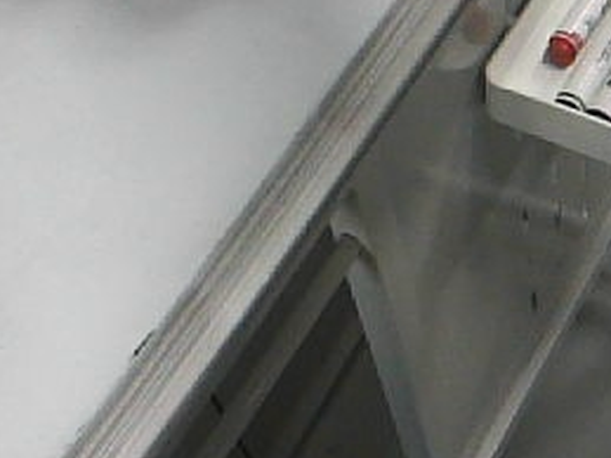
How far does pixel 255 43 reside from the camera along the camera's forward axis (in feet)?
1.120

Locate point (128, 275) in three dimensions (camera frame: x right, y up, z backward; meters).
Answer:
(-0.047, -0.012, -0.311)

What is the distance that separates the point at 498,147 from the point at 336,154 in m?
0.258

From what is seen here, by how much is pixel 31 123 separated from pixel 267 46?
0.077m

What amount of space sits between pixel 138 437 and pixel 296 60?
0.121 m

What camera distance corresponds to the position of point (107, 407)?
30.3 cm

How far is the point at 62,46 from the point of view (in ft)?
1.010

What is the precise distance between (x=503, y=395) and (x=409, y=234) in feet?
0.867

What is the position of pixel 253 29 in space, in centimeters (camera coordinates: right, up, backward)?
(-1.5, 5.7, -34.1)

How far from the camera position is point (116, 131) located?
31.4 centimetres

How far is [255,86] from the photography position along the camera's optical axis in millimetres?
340

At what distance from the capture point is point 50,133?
11.97 inches

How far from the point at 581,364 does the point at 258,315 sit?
0.946 m

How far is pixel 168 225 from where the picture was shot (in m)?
0.319

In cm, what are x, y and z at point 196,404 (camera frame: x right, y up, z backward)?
(-3.0, -4.8, -31.6)

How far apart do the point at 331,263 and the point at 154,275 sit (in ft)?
0.493

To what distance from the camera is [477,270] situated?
0.614 metres

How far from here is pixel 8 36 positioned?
11.82 inches
